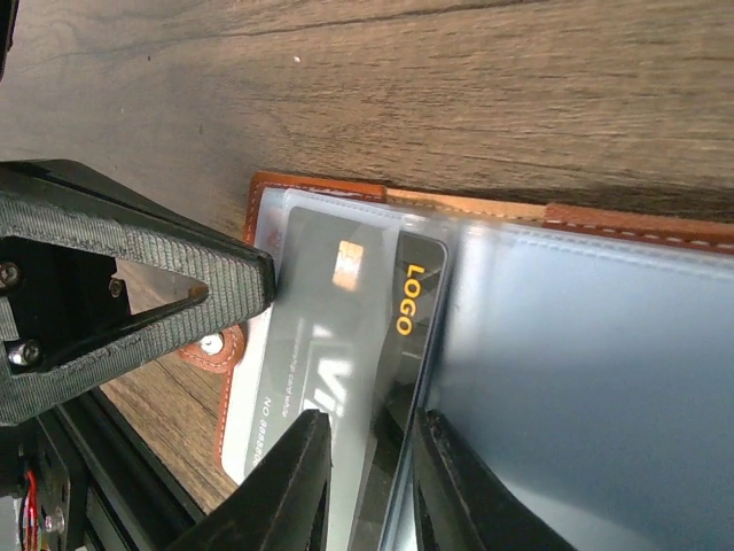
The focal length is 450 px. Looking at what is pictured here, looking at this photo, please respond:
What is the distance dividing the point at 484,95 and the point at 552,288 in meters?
0.045

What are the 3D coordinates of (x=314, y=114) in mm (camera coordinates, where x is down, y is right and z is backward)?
(-47, -15, -131)

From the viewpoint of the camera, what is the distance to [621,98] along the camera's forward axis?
78mm

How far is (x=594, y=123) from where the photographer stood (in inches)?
3.19

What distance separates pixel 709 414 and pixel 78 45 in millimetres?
342

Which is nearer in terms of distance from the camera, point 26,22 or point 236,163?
point 236,163

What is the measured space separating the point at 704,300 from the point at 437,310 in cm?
4.5

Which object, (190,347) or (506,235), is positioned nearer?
(506,235)

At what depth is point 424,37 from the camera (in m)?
0.105

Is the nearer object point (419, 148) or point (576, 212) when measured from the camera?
point (576, 212)

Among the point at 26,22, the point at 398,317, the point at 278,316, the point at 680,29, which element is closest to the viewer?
the point at 680,29

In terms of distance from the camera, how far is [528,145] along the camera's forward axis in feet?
0.293

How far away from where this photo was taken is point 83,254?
13.4 cm

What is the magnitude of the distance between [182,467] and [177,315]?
103 mm

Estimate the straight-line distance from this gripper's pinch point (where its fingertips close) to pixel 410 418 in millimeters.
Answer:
9

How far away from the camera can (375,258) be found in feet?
0.338

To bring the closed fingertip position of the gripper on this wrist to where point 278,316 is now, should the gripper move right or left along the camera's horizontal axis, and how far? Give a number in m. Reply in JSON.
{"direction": "left", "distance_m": 0.026}

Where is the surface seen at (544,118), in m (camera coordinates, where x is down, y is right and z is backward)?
(-0.031, 0.035, -0.087)

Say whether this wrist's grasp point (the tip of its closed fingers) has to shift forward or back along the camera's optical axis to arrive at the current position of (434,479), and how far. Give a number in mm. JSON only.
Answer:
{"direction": "back", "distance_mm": 22}

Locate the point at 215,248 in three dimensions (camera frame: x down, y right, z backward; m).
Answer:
(-0.007, -0.039, -0.116)

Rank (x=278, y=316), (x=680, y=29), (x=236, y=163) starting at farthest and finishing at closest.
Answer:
(x=236, y=163) > (x=278, y=316) > (x=680, y=29)

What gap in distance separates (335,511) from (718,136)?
0.110 meters

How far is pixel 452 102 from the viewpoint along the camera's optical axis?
10.0cm

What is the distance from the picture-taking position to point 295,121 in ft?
0.448

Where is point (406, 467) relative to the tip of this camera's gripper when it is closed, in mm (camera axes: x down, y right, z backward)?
(8, 8, -3)

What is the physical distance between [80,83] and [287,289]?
23.7 centimetres

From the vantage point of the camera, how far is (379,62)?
0.115 meters
